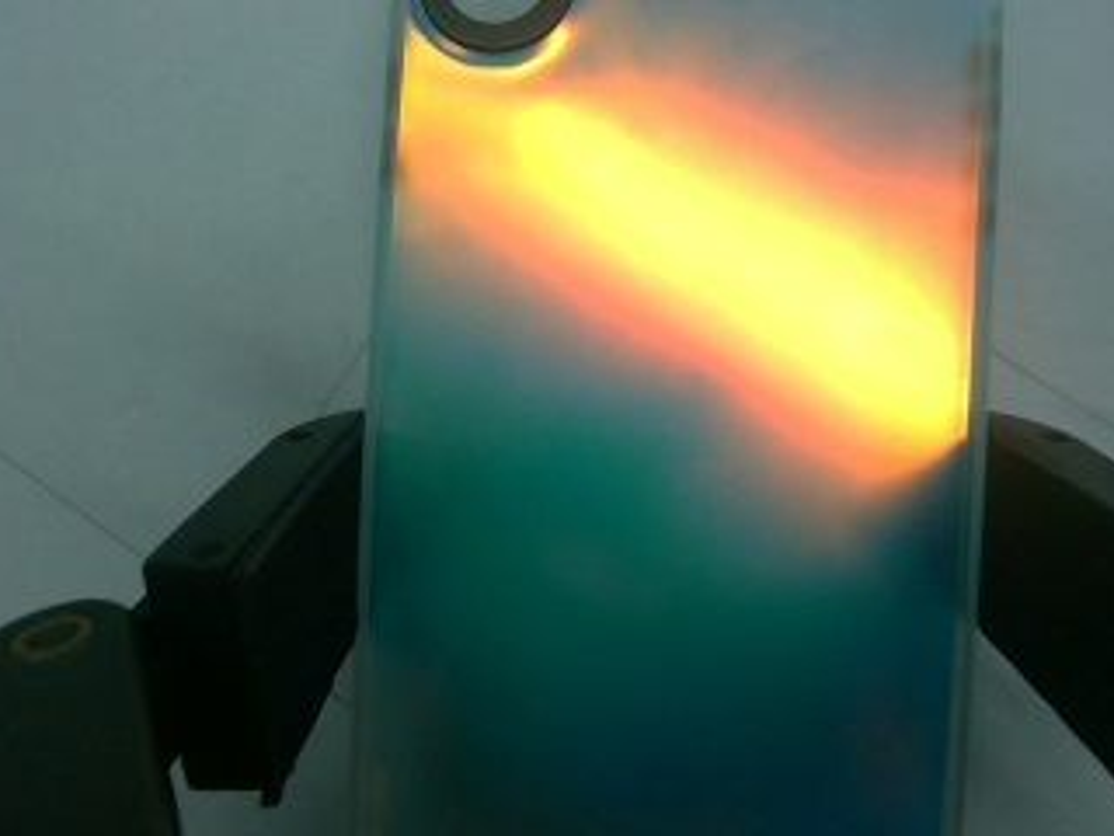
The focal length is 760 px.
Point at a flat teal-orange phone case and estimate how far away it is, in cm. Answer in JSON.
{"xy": [673, 437], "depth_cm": 8.2}
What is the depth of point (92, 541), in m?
0.112
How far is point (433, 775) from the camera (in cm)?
8.0
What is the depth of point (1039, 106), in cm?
10.7
